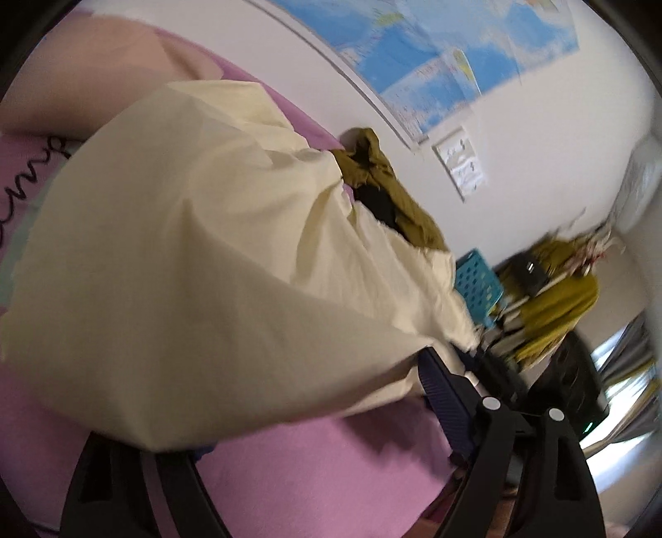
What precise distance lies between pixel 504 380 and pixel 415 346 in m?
0.150

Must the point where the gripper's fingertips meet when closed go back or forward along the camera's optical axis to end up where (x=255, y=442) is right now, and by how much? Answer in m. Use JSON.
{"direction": "back", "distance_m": 0.024}

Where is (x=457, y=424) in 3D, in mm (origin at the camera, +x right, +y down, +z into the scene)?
(44, 50, 72)

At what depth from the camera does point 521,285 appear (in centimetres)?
100.7

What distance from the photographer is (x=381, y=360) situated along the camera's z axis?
98 mm

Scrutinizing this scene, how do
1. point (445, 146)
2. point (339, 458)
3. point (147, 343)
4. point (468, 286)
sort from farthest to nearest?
point (468, 286) > point (445, 146) > point (339, 458) > point (147, 343)

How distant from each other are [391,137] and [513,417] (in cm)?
50.3

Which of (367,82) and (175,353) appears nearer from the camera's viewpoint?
(175,353)

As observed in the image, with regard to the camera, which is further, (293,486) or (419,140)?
(419,140)

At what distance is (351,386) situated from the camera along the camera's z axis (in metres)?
0.092

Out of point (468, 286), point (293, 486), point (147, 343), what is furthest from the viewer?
point (468, 286)

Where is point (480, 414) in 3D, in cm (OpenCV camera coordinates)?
(5.1, 4.5, 6.7)

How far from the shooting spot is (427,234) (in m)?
0.465

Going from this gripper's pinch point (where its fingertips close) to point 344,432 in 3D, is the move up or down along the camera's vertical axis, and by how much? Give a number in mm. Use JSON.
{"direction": "down", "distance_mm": 67}

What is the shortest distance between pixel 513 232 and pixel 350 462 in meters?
1.083

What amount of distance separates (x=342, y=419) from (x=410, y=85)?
1.620 ft

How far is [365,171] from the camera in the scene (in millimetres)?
400

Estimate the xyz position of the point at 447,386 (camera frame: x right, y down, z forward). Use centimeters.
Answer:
(4.4, 3.9, 8.3)

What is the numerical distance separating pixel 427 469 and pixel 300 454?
0.541ft

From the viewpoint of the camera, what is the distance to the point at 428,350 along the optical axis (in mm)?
105

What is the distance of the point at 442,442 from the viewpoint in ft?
0.792

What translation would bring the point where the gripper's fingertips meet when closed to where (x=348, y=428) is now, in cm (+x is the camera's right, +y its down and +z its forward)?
(1.2, 6.6, 2.6)

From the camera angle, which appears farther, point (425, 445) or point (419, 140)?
point (419, 140)

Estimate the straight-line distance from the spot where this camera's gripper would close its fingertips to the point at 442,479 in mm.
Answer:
240

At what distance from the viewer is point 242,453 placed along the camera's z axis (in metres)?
0.098

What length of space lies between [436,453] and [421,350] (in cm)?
21.1

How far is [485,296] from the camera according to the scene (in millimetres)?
864
